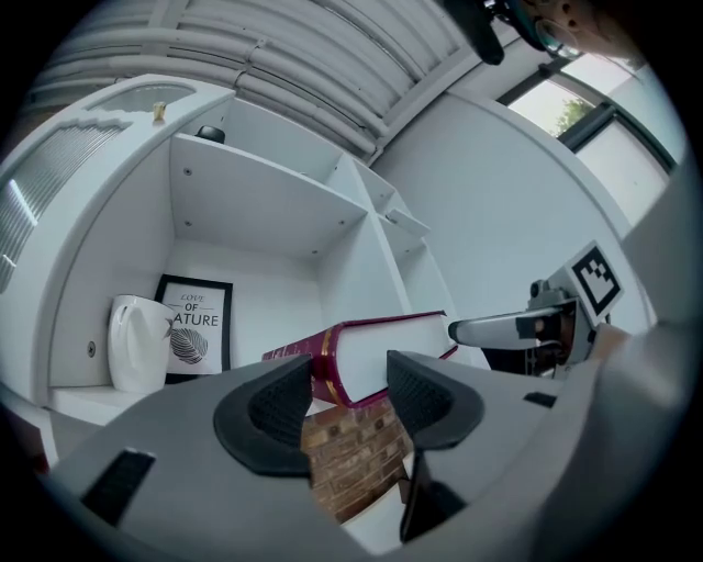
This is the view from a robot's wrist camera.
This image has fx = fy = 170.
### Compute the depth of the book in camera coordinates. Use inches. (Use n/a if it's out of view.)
4 inches

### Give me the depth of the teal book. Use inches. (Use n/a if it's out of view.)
n/a

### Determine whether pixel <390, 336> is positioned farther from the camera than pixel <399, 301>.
nope

